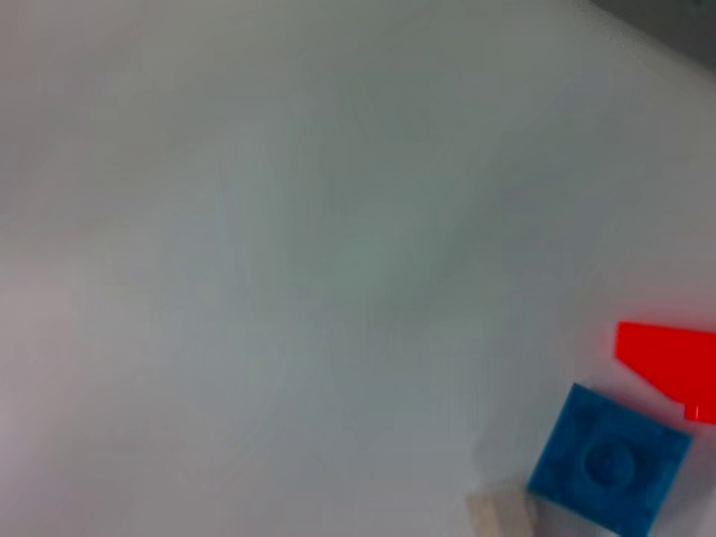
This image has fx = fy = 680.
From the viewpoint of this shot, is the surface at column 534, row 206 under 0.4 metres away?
Yes

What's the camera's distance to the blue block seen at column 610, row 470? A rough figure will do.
18 centimetres

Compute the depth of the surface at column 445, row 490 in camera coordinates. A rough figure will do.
20 centimetres

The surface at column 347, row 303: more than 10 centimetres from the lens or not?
Yes

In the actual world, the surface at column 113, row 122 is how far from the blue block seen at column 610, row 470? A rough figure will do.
21 centimetres

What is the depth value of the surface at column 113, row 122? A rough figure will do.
25 centimetres

